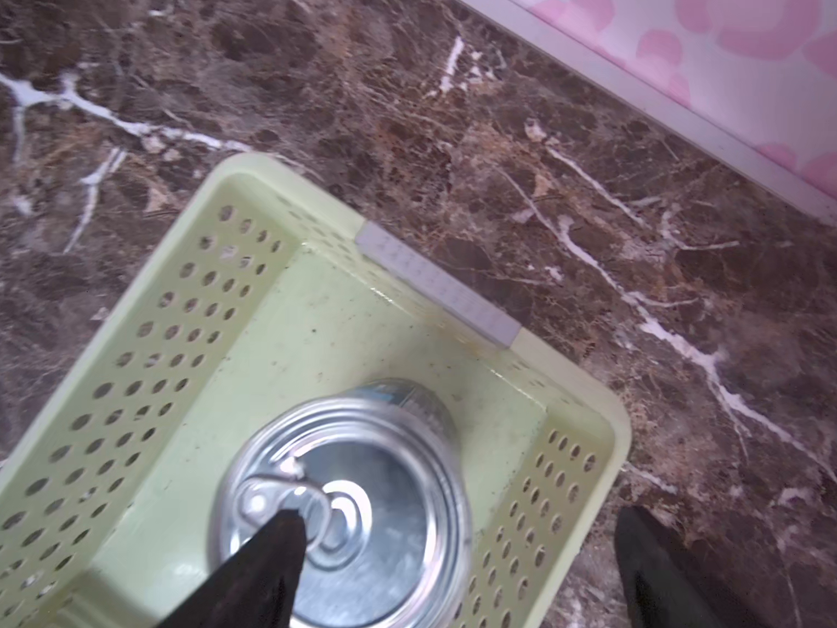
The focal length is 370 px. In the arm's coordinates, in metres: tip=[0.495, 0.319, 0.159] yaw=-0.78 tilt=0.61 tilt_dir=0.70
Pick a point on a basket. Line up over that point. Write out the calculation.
Basket: pixel (279, 304)
Spot straight below the gripper: (451, 490)
Error right in the picture ≈ -0.106 m
Error up in the picture ≈ 0.078 m
Picture right, in the arm's axes = (cos(yaw), sin(yaw)) = (cos(-0.78), sin(-0.78)) = (0.711, -0.703)
Picture up, in the arm's axes = (-sin(yaw), cos(yaw)) = (0.703, 0.711)
Move = error right * picture right + error up * picture up = -0.106 * (0.711, -0.703) + 0.078 * (0.703, 0.711) = (-0.021, 0.130) m
Target = tip + move = (0.495, 0.319) + (-0.021, 0.130) = (0.474, 0.449) m
Length of the move = sqrt((-0.021)^2 + 0.130^2) = 0.132 m
Lined up to begin with (within 0.02 m)? 0.132 >= 0.02, so no
